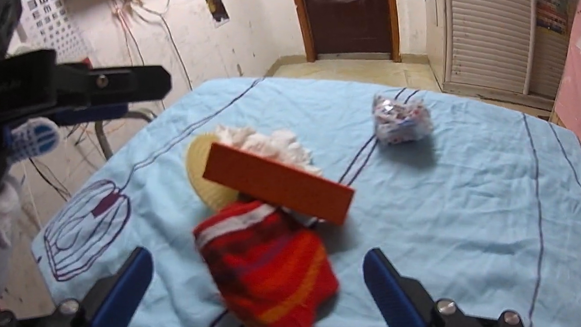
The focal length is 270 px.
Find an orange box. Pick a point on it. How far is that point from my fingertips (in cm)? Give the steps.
Where the fingertips would meet: at (259, 254), depth ≈ 12.9 cm
Orange box: at (278, 181), depth ≈ 15.6 cm
Ahead = object depth - fingertip depth = 15.6 - 12.9 = 2.7 cm
Right of the fingertips ≈ 1.1 cm
Down from the fingertips ≈ -3.6 cm
Distance = √(ahead² + right² + down²) = √(2.7² + 1.1² + (-3.6)²) = 4.6 cm
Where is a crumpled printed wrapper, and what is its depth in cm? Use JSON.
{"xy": [401, 119], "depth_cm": 20.0}
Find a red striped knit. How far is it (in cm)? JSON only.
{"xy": [275, 276], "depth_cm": 12.5}
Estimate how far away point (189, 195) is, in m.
0.233
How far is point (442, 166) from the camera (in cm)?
18.1
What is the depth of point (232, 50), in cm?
176.8
